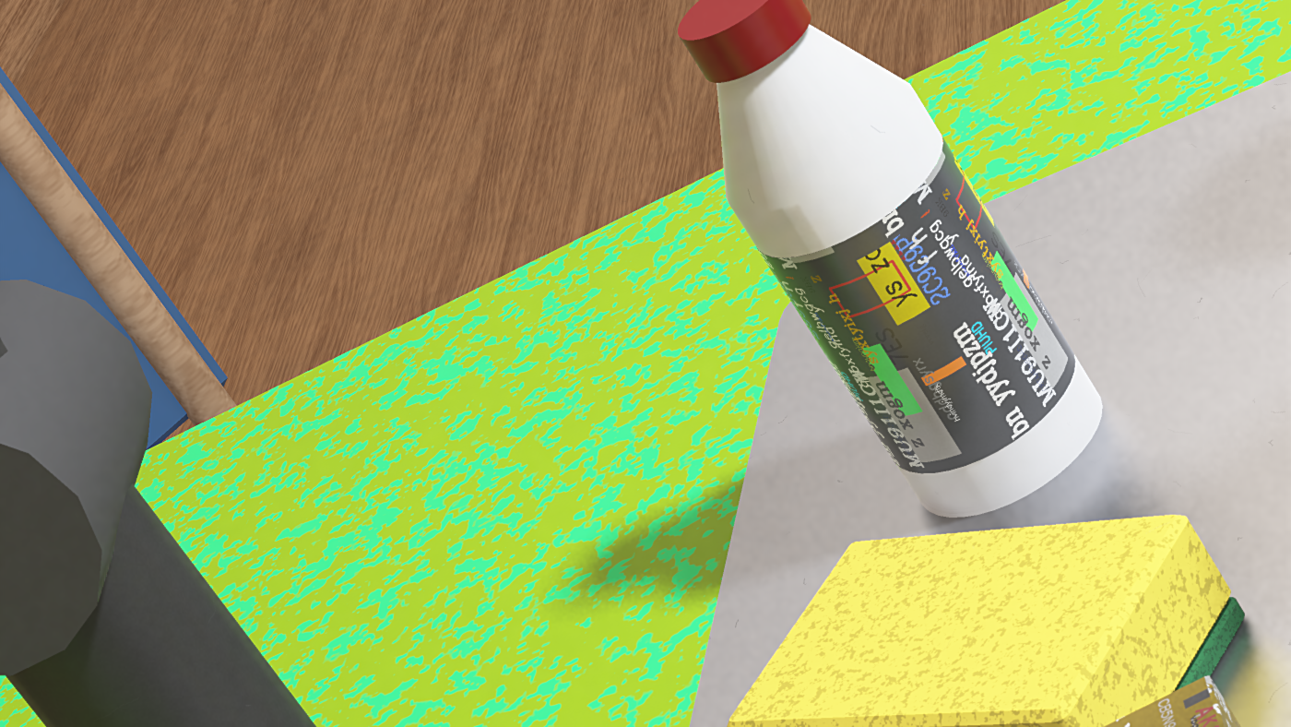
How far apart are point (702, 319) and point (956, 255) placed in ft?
0.73

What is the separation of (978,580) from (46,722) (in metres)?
0.21

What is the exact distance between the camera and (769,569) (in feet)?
3.14

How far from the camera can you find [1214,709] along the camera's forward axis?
0.70m

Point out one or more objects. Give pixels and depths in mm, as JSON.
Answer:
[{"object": "bottle", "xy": [891, 259], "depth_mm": 887}]

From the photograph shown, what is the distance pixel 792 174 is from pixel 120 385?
172 mm

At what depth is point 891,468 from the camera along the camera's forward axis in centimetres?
96.7

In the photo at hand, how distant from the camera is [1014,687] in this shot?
789mm

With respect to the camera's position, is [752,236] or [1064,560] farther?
[752,236]

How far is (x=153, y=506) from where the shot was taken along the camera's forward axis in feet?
4.02

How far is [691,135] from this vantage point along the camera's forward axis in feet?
12.32

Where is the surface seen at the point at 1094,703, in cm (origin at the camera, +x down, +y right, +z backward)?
(7.3, 9.6, -77.9)

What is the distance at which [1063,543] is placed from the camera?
82.6 cm

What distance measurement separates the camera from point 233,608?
3.686 feet

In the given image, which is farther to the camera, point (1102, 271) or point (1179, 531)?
point (1102, 271)

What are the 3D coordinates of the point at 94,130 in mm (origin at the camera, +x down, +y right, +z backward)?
(-313, -741, -4904)

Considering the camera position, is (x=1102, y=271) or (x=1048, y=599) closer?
(x=1048, y=599)

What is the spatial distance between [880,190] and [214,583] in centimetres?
34.7
